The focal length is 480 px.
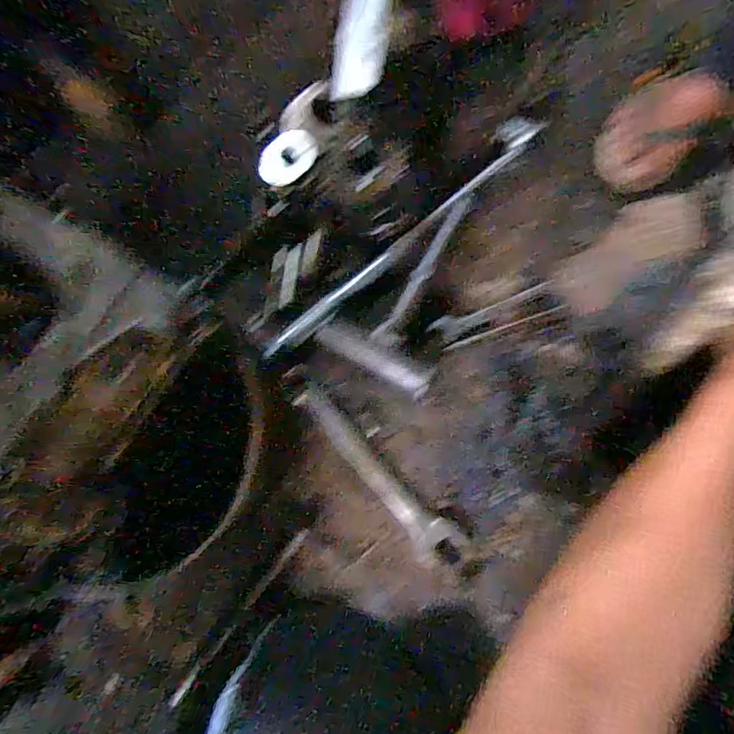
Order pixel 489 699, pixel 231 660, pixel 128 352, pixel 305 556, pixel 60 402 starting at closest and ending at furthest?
1. pixel 489 699
2. pixel 60 402
3. pixel 128 352
4. pixel 231 660
5. pixel 305 556

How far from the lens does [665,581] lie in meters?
0.27

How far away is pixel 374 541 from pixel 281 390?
21.6 cm

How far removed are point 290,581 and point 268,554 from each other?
0.04 meters

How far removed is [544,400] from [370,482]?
9.41 inches

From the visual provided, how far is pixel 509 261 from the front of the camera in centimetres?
61.1

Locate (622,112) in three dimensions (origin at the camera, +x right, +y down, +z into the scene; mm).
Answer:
(341, -340, 638)

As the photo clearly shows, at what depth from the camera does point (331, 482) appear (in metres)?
0.59

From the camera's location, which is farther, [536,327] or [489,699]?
[536,327]

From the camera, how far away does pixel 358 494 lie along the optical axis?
1.935 feet

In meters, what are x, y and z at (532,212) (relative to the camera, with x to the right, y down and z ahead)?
(0.214, -0.200, 0.619)

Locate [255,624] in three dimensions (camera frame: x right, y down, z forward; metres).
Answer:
(-0.124, 0.285, 0.527)

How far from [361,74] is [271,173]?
188 millimetres

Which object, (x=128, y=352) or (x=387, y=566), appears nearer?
(x=128, y=352)

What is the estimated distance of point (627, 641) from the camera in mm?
252

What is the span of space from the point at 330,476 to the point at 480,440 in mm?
193

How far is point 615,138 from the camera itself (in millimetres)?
634

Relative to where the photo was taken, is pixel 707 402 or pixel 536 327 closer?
pixel 707 402

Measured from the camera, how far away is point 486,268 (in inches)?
24.01

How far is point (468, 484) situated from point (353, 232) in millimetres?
346

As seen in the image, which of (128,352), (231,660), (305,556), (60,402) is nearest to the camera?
(60,402)

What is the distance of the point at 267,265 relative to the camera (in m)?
0.63

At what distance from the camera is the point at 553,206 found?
2.028 ft
